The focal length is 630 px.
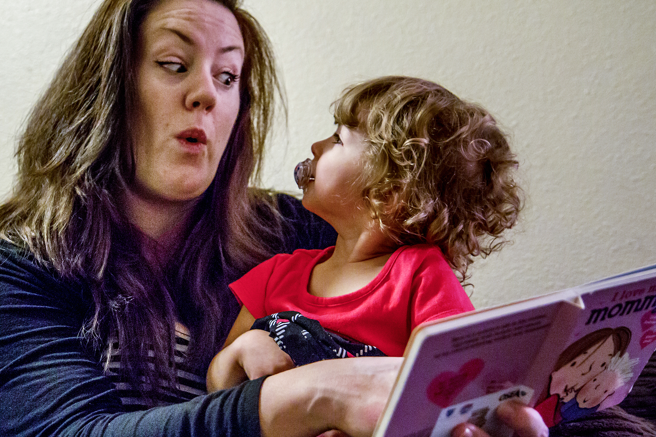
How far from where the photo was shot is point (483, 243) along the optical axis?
1.29m

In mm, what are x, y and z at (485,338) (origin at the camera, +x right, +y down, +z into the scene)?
(150, 115, 598)

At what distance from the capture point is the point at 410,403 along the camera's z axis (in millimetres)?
584

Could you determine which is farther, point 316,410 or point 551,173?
point 551,173

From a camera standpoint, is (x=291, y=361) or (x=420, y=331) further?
(x=291, y=361)

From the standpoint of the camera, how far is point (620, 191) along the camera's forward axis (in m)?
1.33

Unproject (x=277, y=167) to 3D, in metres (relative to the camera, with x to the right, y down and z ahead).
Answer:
(-0.10, -0.10, 1.23)

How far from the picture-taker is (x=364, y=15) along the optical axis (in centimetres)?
127

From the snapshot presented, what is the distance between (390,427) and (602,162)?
3.16 feet

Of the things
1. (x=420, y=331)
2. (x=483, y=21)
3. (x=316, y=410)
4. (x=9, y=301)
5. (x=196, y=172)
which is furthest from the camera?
(x=483, y=21)

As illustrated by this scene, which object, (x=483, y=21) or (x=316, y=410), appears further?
(x=483, y=21)

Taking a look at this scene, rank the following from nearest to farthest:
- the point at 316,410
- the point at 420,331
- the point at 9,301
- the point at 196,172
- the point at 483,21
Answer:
1. the point at 420,331
2. the point at 316,410
3. the point at 9,301
4. the point at 196,172
5. the point at 483,21

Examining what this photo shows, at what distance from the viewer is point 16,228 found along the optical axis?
37.7 inches

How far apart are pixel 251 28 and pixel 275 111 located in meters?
0.16

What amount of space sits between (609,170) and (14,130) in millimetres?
1180

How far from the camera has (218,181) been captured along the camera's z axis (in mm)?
1095

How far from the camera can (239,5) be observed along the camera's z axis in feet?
3.70

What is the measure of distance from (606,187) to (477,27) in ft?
1.42

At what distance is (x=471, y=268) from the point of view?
51.6 inches

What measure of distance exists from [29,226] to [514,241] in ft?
2.99

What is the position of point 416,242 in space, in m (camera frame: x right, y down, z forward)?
(0.13, 0.04, 0.94)

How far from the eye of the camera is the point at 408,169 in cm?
91

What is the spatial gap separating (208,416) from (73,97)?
576mm
